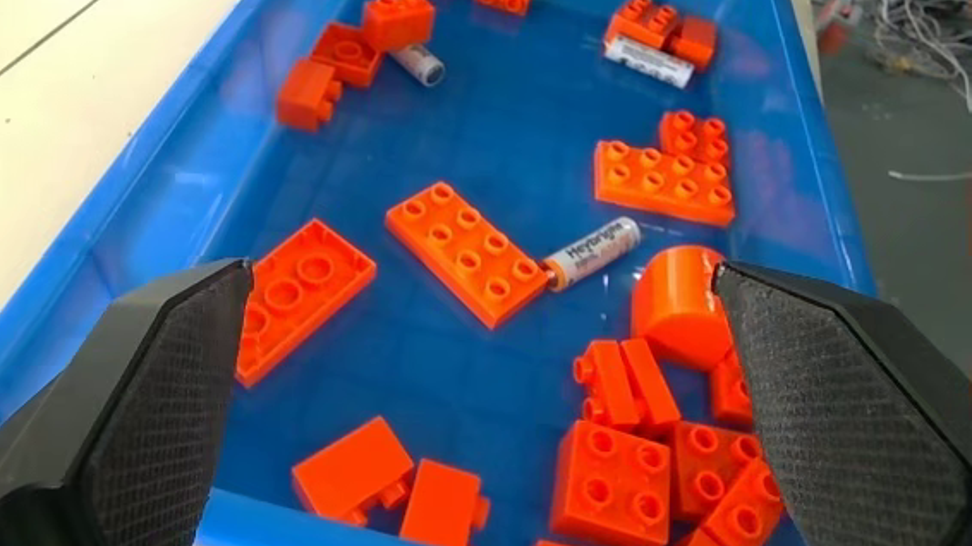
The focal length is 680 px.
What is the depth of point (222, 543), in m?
0.14
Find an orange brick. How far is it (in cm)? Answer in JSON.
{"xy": [481, 266], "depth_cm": 24.9}
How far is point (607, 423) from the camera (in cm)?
21.4
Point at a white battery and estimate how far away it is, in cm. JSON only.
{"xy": [588, 254], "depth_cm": 25.8}
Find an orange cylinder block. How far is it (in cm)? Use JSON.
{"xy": [680, 318], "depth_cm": 22.4}
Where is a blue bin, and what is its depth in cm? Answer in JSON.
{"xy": [210, 181], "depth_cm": 24.1}
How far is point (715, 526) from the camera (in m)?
0.19
